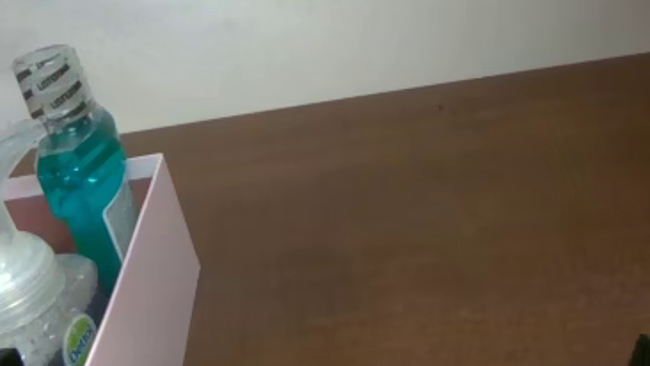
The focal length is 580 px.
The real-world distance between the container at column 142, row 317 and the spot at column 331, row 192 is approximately 213mm.
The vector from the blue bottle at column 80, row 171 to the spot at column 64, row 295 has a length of 74mm.
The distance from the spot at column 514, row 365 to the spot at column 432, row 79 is 379mm.
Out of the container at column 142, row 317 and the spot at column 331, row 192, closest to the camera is the container at column 142, row 317.
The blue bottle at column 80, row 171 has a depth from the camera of 283mm.
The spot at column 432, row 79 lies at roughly 619mm from the camera.
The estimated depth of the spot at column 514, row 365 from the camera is 300mm.
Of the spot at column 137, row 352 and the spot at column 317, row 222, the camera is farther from the spot at column 317, row 222.
